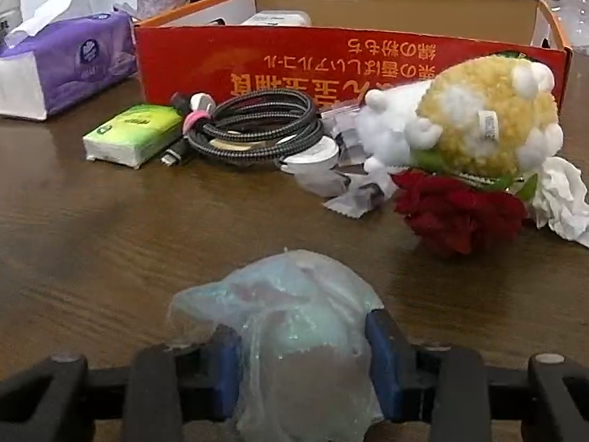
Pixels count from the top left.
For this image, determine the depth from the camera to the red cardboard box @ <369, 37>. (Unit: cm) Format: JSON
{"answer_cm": 32.7}
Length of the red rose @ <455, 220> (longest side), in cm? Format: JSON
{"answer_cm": 5.4}
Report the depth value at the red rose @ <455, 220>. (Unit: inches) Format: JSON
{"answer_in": 8.4}
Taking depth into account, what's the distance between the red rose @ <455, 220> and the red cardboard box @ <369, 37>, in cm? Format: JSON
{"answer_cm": 16.3}
